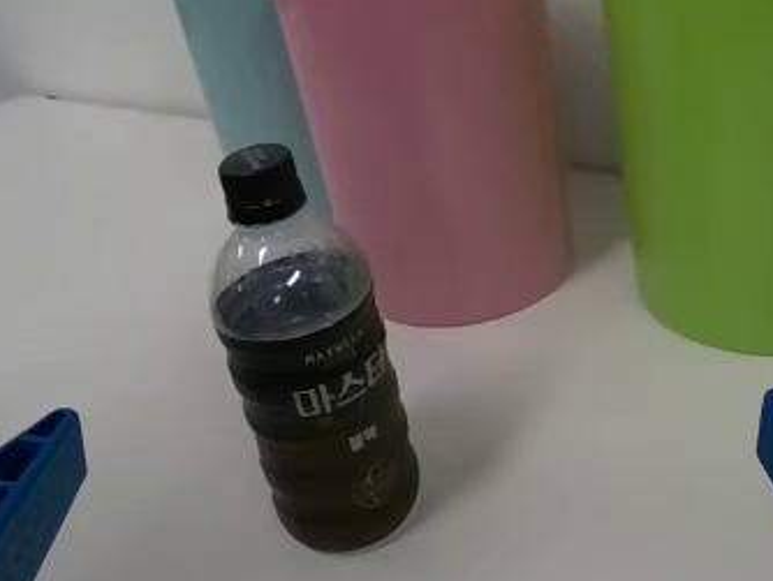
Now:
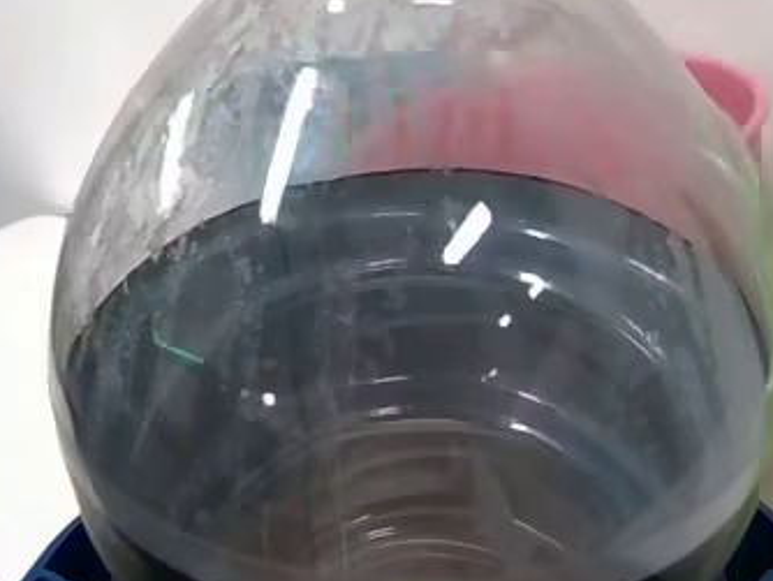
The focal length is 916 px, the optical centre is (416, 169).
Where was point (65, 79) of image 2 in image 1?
out of view
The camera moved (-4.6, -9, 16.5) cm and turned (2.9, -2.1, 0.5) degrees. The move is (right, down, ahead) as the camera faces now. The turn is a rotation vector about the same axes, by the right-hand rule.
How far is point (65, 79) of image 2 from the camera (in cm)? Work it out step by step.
Same point in image 1: out of view, so can't triangulate
Estimated depth ~ 88.9 cm
